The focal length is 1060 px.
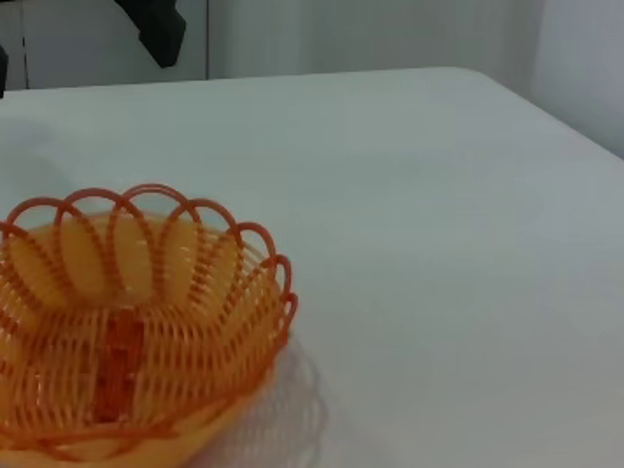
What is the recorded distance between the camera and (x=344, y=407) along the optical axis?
458mm

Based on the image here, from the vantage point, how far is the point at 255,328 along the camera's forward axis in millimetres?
455

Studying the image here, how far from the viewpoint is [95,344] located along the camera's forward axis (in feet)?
1.542

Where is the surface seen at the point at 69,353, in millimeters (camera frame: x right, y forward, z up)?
(-107, 462, -53)

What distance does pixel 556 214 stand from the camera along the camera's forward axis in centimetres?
65.7

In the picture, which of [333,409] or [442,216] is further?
[442,216]

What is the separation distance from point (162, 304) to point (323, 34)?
0.886 m

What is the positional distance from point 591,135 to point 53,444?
0.578m

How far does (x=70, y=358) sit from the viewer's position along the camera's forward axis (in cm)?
45.9

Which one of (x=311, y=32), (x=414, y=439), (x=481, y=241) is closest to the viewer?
(x=414, y=439)

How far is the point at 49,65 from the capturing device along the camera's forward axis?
1.759 m

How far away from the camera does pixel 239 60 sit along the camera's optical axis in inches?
66.65

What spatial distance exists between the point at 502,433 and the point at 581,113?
1.453ft

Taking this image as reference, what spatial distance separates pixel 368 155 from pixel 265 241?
0.626 ft

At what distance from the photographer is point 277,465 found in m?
0.418

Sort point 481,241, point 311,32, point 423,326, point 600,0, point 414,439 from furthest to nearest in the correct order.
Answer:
point 311,32, point 600,0, point 481,241, point 423,326, point 414,439

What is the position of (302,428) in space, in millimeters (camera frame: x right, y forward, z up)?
(-4, 441, -81)

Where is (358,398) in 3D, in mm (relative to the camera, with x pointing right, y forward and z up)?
(20, 464, -72)

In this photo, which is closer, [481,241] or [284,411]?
[284,411]

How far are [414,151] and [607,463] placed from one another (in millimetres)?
332

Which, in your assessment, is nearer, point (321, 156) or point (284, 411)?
point (284, 411)

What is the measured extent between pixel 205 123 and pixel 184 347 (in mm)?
309

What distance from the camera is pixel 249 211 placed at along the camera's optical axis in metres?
0.627
